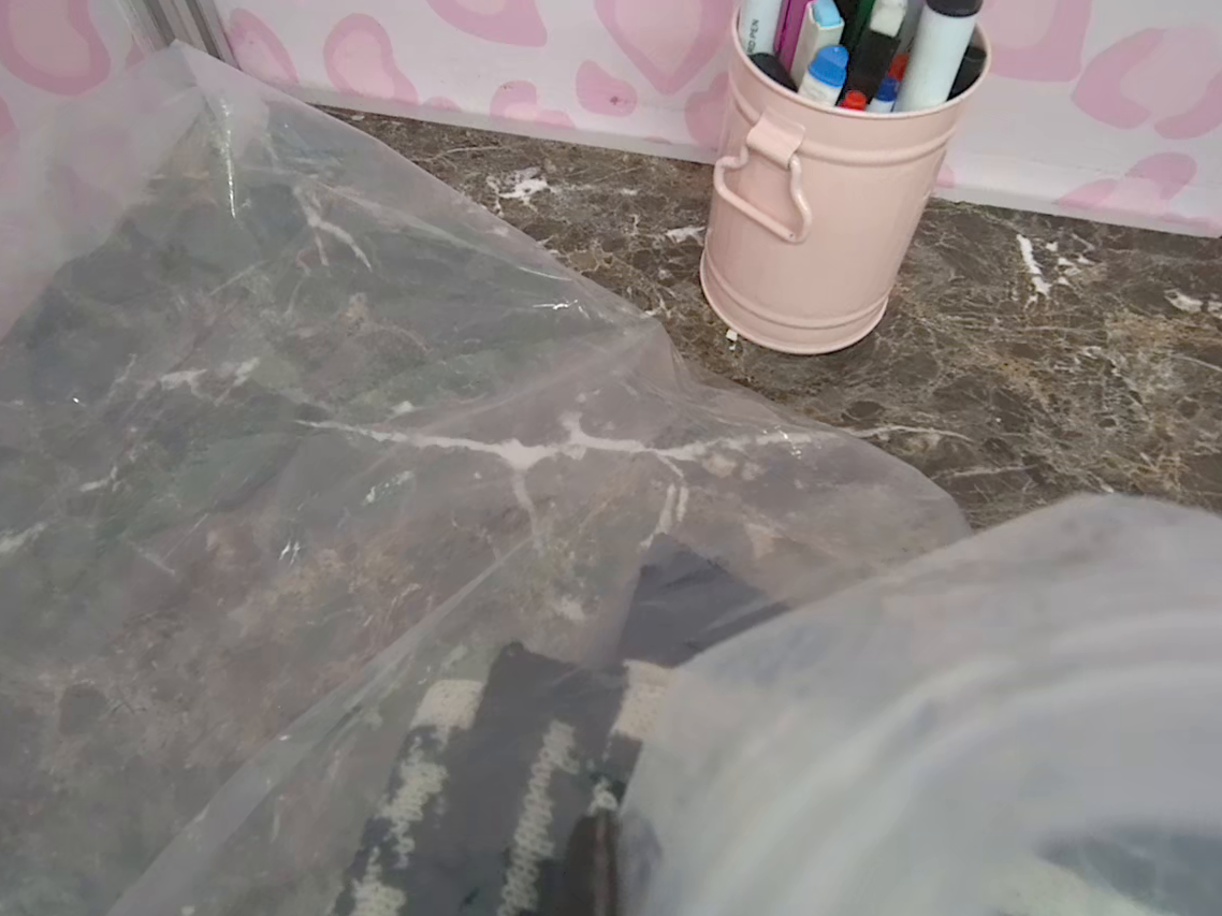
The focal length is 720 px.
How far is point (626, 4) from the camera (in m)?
0.382
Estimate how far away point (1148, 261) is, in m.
0.365
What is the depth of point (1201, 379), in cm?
32.6
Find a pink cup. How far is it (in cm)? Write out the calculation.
Position in the image: (822, 177)
Edges: (715, 190), (918, 220)
Span in the image = √((918 − 715)² + (220 − 190)²) = 205 px
True span ≈ 8.0 cm
Distance = focal length × true span ÷ span in the image = 720 × 8.0 ÷ 205 = 28.1 cm
